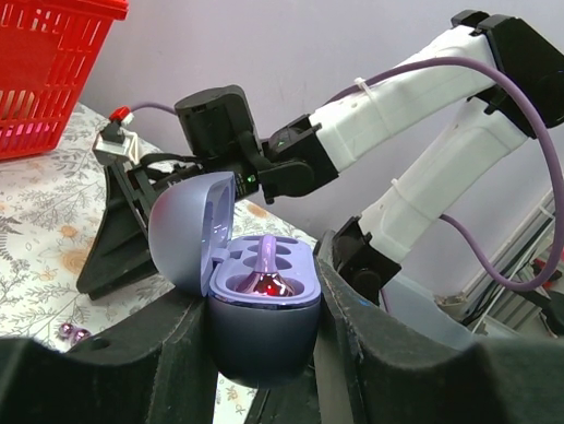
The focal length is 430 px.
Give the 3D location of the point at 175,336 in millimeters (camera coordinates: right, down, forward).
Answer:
(-20, 23, 80)

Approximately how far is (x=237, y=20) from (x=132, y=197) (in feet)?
1.549

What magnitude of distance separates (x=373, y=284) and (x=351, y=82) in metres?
0.389

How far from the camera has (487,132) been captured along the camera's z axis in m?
0.436

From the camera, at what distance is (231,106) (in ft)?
1.351

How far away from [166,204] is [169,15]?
775 mm

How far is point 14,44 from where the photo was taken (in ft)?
1.469

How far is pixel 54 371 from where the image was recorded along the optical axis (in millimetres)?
39

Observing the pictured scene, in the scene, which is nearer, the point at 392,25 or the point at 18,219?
the point at 18,219

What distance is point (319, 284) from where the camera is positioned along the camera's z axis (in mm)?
107

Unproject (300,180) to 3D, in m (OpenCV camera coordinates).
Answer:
(0.019, -0.031, 0.433)

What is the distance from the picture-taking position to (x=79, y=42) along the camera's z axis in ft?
1.724

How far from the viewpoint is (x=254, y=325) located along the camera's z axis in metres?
0.091

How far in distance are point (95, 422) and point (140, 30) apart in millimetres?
858

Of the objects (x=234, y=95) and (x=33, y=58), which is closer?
(x=234, y=95)

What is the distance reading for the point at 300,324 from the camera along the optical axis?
9.5 cm

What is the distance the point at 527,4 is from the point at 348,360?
75.0 cm

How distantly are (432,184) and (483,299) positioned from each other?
422 mm

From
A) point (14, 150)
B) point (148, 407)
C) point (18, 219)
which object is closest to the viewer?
point (148, 407)

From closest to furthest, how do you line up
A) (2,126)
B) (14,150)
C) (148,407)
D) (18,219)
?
(148,407)
(18,219)
(2,126)
(14,150)

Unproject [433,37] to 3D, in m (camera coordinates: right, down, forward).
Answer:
(0.243, -0.279, 0.688)

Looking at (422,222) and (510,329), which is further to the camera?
(510,329)

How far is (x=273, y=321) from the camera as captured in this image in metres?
0.091
